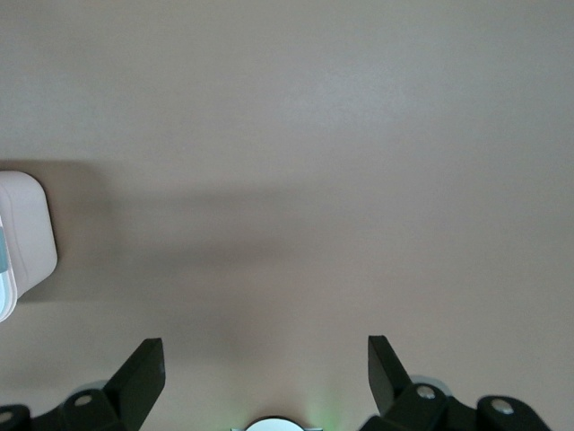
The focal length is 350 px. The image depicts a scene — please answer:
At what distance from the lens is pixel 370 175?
581 millimetres

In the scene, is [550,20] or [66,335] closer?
[550,20]

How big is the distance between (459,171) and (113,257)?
62.2 cm

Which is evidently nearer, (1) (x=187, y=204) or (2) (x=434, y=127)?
(2) (x=434, y=127)

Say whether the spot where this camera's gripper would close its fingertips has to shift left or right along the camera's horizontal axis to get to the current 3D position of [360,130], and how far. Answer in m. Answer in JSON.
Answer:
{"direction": "right", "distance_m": 0.128}

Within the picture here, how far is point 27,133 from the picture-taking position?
578 mm

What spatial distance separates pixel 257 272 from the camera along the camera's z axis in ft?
2.052

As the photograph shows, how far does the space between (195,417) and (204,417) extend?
0.017 metres

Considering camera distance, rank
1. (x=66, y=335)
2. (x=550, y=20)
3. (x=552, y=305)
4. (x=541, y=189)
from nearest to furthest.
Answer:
(x=550, y=20)
(x=541, y=189)
(x=552, y=305)
(x=66, y=335)

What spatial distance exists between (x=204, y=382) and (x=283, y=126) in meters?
0.514

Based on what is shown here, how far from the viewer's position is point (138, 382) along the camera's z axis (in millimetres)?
124

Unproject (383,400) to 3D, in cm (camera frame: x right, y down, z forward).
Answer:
(3.5, 6.9, 12.9)

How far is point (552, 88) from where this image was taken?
1.774ft

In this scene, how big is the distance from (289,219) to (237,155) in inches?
5.47

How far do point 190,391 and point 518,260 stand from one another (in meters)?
0.665

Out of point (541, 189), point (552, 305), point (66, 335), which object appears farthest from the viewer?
point (66, 335)

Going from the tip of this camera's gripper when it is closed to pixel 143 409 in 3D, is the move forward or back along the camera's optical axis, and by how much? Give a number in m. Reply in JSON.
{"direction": "back", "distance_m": 0.039}

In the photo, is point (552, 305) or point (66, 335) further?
point (66, 335)

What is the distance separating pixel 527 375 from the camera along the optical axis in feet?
2.153

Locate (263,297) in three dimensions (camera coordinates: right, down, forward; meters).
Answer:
(-0.047, 0.148, 0.636)

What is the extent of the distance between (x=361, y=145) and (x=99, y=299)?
21.74 inches

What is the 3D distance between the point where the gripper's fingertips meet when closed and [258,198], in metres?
0.442

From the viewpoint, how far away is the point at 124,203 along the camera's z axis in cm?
60.2

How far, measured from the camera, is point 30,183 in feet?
1.852

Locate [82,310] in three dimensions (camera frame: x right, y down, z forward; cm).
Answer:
(-39.2, 17.6, 65.1)

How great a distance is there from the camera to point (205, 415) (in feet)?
2.292

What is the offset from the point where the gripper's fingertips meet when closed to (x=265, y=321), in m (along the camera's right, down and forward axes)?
(-0.033, 0.136, 0.483)
